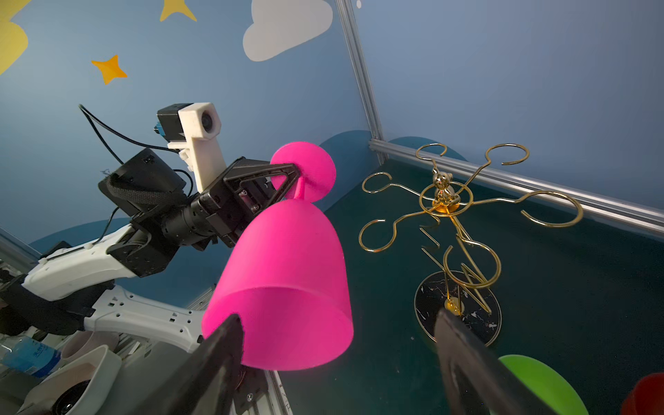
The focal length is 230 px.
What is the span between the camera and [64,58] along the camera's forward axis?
1.602 ft

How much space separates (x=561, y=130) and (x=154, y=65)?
0.93 metres

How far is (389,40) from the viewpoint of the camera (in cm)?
69.7

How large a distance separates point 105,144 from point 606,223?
3.739 ft

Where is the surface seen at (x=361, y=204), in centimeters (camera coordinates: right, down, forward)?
(10.1, 4.8, 84.1)

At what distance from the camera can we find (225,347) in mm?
77

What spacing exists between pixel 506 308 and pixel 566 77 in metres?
0.42

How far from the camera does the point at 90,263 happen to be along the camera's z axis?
1.079ft

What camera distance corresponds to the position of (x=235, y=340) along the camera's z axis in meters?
0.09

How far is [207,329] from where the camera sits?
0.13 metres

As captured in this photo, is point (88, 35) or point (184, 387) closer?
point (184, 387)

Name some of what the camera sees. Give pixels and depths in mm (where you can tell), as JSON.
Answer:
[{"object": "bowl", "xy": [287, 269]}, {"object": "rack", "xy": [443, 195], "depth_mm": 308}]

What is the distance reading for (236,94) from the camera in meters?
0.68

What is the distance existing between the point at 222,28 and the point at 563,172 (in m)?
0.89

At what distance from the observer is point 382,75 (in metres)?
0.80

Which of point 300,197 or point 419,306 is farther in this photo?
point 419,306

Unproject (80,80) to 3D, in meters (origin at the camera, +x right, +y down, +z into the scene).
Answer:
(-0.556, -0.222, 0.510)

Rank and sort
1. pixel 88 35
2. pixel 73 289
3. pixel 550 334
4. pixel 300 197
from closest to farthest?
pixel 300 197
pixel 73 289
pixel 550 334
pixel 88 35
